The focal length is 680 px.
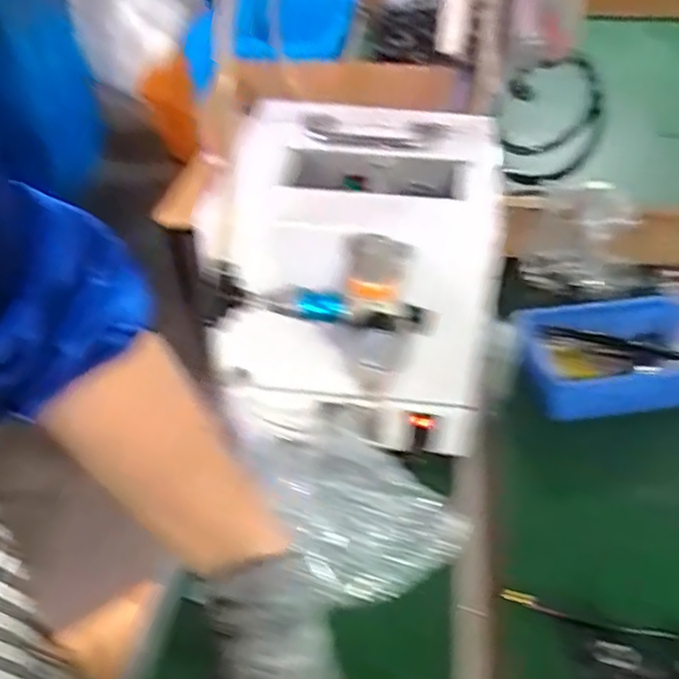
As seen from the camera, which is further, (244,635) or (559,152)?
(559,152)

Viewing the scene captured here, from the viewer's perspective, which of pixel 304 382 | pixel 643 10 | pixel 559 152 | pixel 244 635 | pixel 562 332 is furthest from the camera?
pixel 643 10

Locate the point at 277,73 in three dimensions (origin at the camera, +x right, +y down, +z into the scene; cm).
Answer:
(-10.2, -44.4, 119.2)

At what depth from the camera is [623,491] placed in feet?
2.095

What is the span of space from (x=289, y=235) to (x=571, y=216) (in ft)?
1.535

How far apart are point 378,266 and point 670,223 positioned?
540 mm

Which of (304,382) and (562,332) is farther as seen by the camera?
(562,332)

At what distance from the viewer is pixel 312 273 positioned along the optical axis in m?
0.563

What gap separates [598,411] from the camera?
70.4cm

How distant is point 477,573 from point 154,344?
1.142ft

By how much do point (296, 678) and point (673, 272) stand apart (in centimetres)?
79.3

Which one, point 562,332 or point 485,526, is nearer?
point 485,526

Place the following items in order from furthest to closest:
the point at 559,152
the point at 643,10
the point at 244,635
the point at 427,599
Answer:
the point at 643,10, the point at 559,152, the point at 427,599, the point at 244,635

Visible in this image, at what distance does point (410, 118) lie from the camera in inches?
26.76

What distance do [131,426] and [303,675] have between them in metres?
0.162

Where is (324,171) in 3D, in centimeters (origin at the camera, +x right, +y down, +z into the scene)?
(-1.3, -15.3, 64.2)

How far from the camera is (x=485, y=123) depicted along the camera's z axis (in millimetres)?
665

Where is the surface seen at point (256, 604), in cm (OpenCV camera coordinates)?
(-4.3, 13.5, 33.7)

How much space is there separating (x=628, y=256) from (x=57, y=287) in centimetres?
78.3

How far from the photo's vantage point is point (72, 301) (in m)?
0.365

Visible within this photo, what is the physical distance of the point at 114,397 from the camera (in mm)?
379

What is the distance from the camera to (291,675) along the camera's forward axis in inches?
12.71

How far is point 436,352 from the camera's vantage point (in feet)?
1.948
